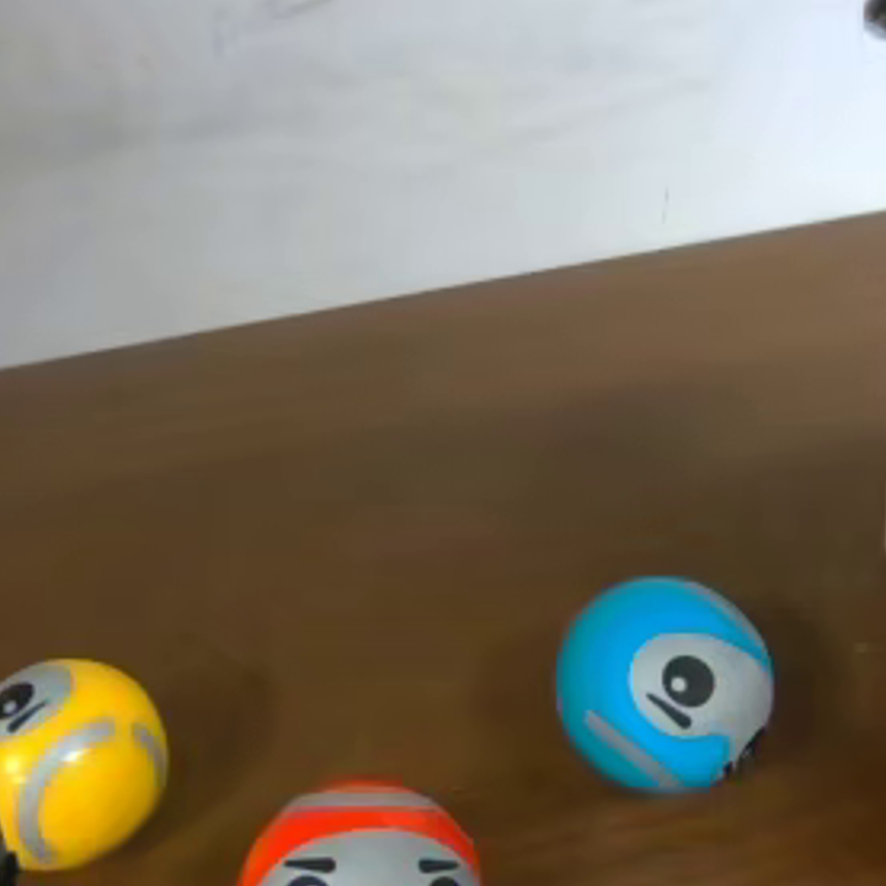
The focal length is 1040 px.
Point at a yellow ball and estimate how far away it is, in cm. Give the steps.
Location: (62, 730)
Opposite edges: (20, 674), (120, 841)
Size in the image = √((120 - 20)² + (841 - 674)²) = 195 px
Physical size ≈ 5.4 cm
Distance = focal length × physical size / size in the image = 1040 × 5.4 / 195 = 28.8 cm
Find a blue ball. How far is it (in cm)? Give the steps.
Location: (666, 676)
Opposite edges: (586, 609), (740, 763)
Size in the image = √((740 - 586)² + (763 - 609)²) = 218 px
Physical size ≈ 5.6 cm
Distance = focal length × physical size / size in the image = 1040 × 5.6 / 218 = 26.7 cm
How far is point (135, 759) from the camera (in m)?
0.288
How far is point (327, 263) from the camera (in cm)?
60.2
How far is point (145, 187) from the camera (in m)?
0.571
